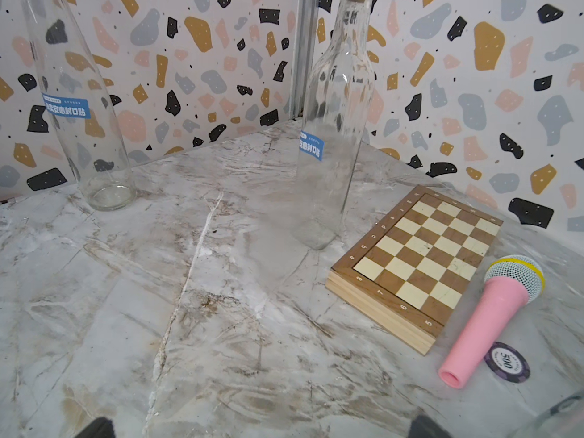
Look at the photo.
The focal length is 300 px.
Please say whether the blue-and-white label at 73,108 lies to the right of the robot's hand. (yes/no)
no

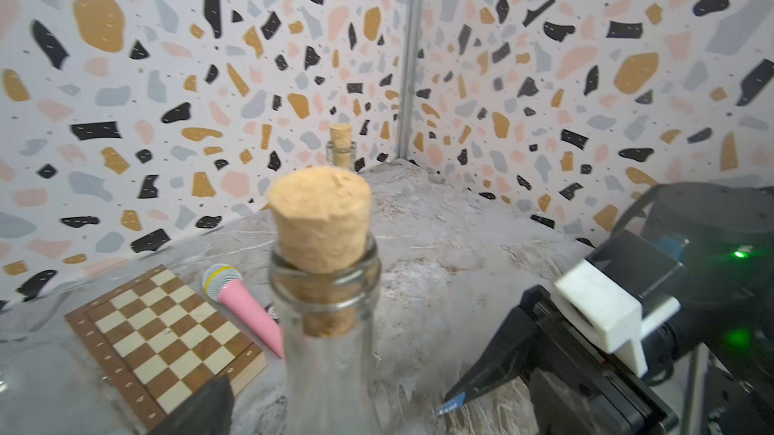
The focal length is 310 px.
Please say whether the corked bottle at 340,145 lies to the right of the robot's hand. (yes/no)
no

